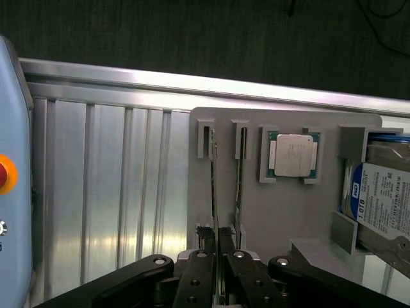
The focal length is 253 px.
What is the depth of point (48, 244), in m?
0.273
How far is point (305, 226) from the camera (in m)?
0.279
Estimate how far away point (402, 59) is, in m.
1.131
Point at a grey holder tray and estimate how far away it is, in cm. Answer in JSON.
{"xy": [289, 211], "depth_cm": 27.5}
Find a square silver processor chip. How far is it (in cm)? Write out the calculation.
Pixel: (294, 156)
Opposite edges: (292, 176), (294, 135)
Size in pixels = √((294 − 292)² + (176 − 135)²) = 41 px
Real size ≈ 4.2 cm
Distance = focal length × real size ÷ size in pixels = 253 × 4.2 ÷ 41 = 25.9 cm
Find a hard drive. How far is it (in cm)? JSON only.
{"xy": [384, 205], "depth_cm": 21.2}
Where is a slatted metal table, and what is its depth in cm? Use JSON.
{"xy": [115, 192], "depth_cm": 27.1}
